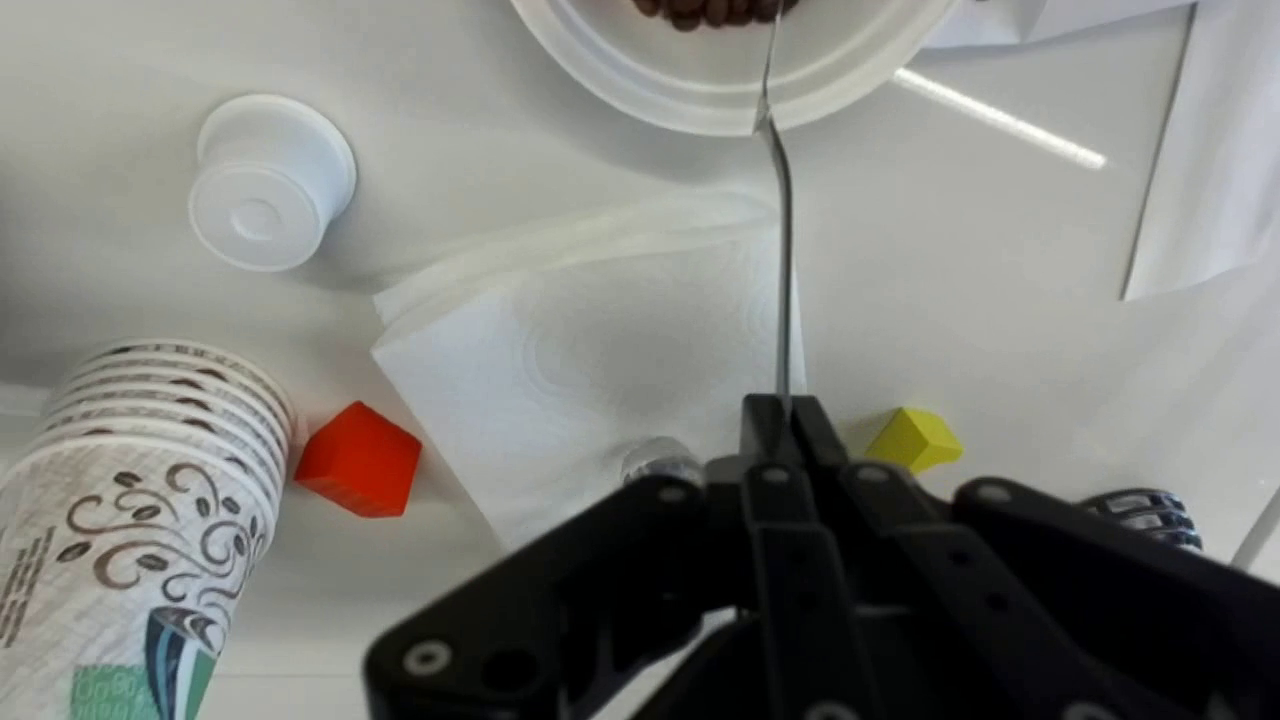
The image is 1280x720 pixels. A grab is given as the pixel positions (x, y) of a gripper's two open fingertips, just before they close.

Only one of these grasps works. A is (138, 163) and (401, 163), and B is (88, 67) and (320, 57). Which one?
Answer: A

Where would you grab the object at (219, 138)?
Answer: [[166, 223], [381, 124]]

